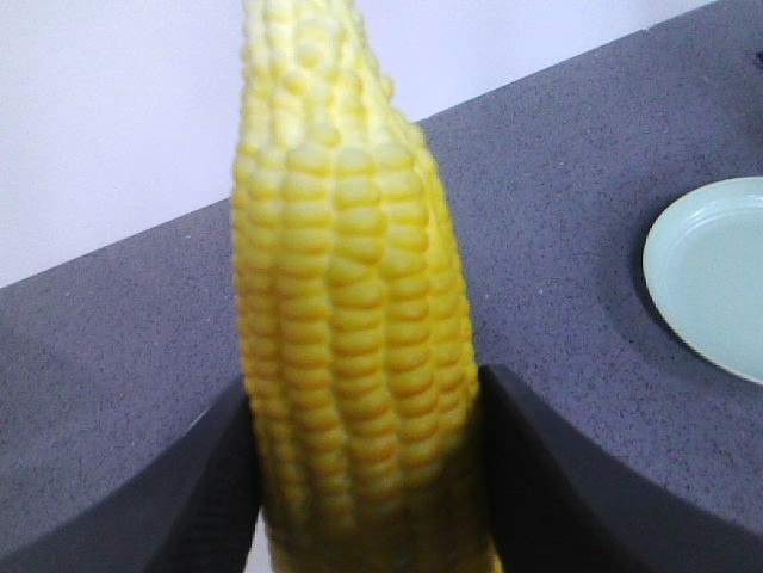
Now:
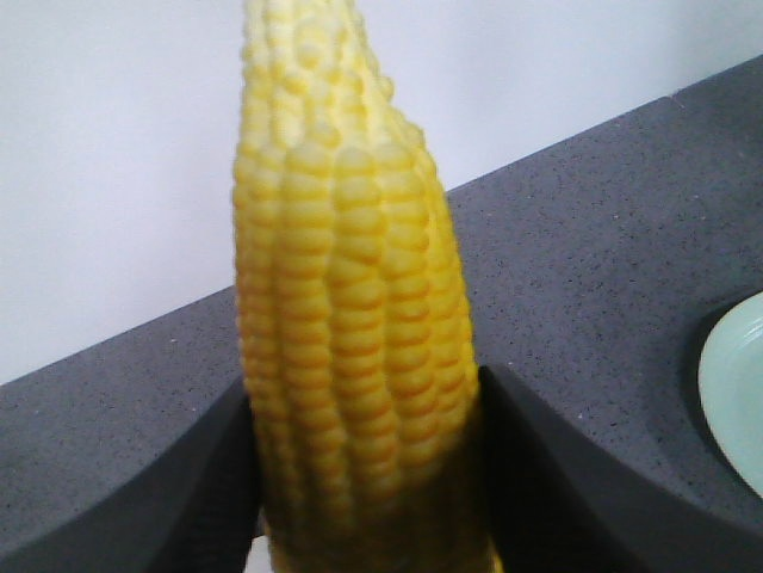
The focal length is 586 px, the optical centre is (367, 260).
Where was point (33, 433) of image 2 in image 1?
[66, 310]
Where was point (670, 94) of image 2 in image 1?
[647, 28]
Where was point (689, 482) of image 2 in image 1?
[630, 340]
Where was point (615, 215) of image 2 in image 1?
[587, 130]
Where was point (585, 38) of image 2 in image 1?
out of view
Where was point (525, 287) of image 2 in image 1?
[502, 190]
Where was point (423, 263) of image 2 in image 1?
moved
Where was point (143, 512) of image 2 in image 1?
on the gripper
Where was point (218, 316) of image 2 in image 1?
[229, 217]
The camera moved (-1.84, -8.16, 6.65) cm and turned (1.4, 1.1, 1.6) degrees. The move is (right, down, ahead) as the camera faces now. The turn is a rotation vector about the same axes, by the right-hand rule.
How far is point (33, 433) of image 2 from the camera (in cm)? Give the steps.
Match in image 1: (66, 310)
Lens distortion: small
With the camera's turn undone = (66, 310) rotated by (-1.4, -1.1, -1.6) degrees = (53, 334)
Parallax in y = 334 − 433 = -99 px
Pixels from centre = 334 − 260 = 74 px
Depth = (focal length × move down − pixels from centre × move ahead) ÷ parallax = (586 × (-8.16) − 74 × 6.65) ÷ (-99) = (-4781.76 − 492.1) ÷ (-99) = -5273.86 ÷ (-99) = 53.3 cm
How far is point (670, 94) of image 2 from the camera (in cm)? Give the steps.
Match in image 1: (647, 28)
Lens distortion: small
With the camera's turn undone = (647, 28) rotated by (-1.4, -1.1, -1.6) degrees = (625, 39)
Parallax in y = 39 − 94 = -55 px
Pixels from centre = 39 − 260 = -221 px
Depth = (focal length × move down − pixels from centre × move ahead) ÷ parallax = (586 × (-8.16) − (-221) × 6.65) ÷ (-55) = (-4781.76 − (-1469.65)) ÷ (-55) = -3312.11 ÷ (-55) = 60.2 cm
